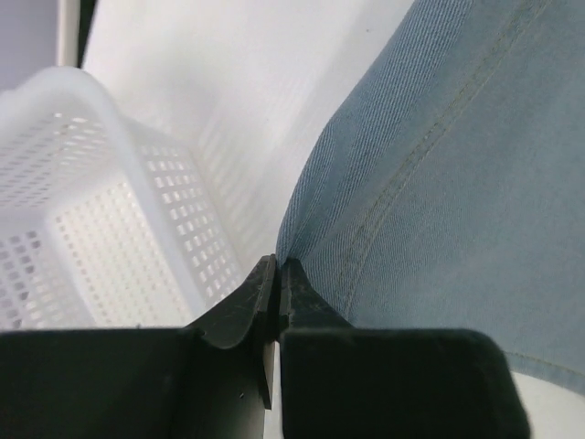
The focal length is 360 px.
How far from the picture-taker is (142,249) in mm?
341

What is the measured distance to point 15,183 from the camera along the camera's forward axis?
30.5 cm

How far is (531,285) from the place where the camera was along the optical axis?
21.9cm

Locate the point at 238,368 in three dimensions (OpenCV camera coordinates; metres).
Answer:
(-0.008, 0.019, 0.047)

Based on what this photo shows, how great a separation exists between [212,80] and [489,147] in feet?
0.644

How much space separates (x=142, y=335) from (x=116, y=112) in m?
0.199

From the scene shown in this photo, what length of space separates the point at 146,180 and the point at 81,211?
20.7 centimetres

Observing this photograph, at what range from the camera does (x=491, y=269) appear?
0.717 feet

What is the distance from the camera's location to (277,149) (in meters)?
0.265

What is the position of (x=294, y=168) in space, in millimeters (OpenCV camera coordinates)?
(0, -41, 264)

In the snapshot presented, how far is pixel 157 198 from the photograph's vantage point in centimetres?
20.4

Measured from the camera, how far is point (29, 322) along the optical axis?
0.373 m

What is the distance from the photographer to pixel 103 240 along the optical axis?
35.8cm

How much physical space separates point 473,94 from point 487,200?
6.2cm

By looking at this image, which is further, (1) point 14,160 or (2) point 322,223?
(1) point 14,160

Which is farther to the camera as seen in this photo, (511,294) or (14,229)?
(14,229)

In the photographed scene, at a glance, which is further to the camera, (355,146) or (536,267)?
(536,267)

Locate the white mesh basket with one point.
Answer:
[101,209]
